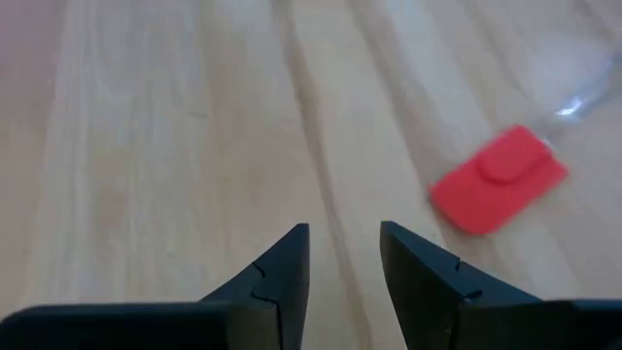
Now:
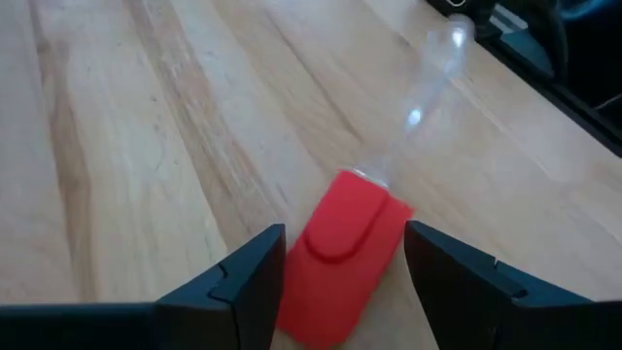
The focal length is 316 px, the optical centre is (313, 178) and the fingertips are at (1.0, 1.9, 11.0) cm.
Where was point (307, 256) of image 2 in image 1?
[476, 174]
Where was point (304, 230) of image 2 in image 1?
[476, 158]
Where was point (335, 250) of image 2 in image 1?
[501, 176]
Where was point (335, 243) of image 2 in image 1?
[501, 172]
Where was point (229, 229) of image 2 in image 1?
[414, 148]
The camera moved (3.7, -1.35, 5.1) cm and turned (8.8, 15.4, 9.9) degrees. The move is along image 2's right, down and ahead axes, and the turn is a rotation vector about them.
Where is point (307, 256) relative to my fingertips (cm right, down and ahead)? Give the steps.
Match in image 1: (476, 174)
Lens distortion: small
With the camera's turn undone = (476, 174) rotated by (-8.8, -15.4, -9.9) degrees = (381, 202)
Shift in x = 381 - 307 = 74 px
Pixels from centre = 381 - 313 = 68 px
Depth = (focal length * move right - pixels from centre * move ahead) / shift = (316 * 3.7 - 68 * 5.1) / 74 = (1169.2 - 346.8) / 74 = 822.4 / 74 = 11.1 cm
Right of the camera = (x - centre x) * depth / focal length = (307 - 313) * 11.1 / 316 = -0.2 cm
Down from the camera = (y - centre y) * depth / focal length = (256 - 178) * 11.1 / 316 = 2.7 cm
Offset = (right, down, depth) - fingertips = (-0.2, 2.7, 11.1) - (1.0, 1.9, 11.0) = (-1.2, 0.8, 0.1) cm
Would the fingertips close on that exact spot? yes
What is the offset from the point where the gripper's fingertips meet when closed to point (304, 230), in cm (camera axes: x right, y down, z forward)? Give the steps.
Match in image 1: (476, 158)
Lens distortion: small
With the camera's turn undone = (476, 158) rotated by (-8.8, -15.4, -9.9) degrees = (378, 188)
Shift in x = 378 - 304 = 74 px
Pixels from centre = 378 - 313 = 65 px
Depth = (focal length * move right - pixels from centre * move ahead) / shift = (316 * 3.7 - 65 * 5.1) / 74 = (1169.2 - 331.5) / 74 = 837.7 / 74 = 11.3 cm
Right of the camera = (x - centre x) * depth / focal length = (304 - 313) * 11.3 / 316 = -0.3 cm
Down from the camera = (y - centre y) * depth / focal length = (230 - 178) * 11.3 / 316 = 1.9 cm
Offset = (right, down, depth) - fingertips = (-0.3, 1.9, 11.3) - (1.0, 1.9, 11.0) = (-1.3, 0.0, 0.3) cm
Would the fingertips close on that exact spot? yes
